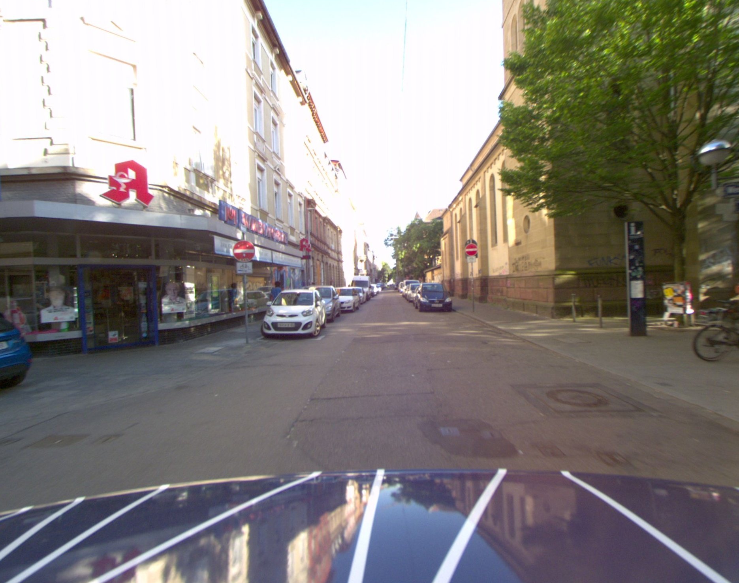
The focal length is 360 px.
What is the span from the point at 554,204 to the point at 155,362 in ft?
40.1

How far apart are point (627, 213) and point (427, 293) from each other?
375 inches

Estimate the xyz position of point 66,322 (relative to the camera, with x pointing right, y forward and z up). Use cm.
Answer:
(-721, 888, -73)

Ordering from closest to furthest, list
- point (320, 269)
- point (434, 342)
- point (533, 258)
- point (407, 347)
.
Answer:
point (407, 347), point (434, 342), point (533, 258), point (320, 269)

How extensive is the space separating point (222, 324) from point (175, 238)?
4.55 meters

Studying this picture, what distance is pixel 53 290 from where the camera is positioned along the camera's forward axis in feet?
29.1

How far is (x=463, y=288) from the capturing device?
1140 inches

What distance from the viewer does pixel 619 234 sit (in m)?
12.4

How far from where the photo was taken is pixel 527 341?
357 inches

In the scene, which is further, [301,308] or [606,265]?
[606,265]

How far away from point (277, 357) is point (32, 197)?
6665mm

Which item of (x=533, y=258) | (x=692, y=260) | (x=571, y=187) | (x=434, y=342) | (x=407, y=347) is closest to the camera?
(x=407, y=347)

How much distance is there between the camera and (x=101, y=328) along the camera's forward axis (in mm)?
13988

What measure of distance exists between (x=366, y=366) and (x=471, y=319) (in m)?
8.05

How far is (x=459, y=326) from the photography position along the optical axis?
12.1 m

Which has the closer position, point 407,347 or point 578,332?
point 407,347

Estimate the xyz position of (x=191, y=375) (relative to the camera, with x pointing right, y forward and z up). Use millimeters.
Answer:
(-3524, 7331, -1676)

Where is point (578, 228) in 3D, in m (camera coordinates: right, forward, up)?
(7.48, 12.49, 2.25)

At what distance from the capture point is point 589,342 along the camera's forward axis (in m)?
8.27

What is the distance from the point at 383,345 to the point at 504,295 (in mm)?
12867

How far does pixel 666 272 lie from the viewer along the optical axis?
40.0 ft

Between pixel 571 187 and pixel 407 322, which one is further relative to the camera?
pixel 407 322

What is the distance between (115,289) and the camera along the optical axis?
15288mm
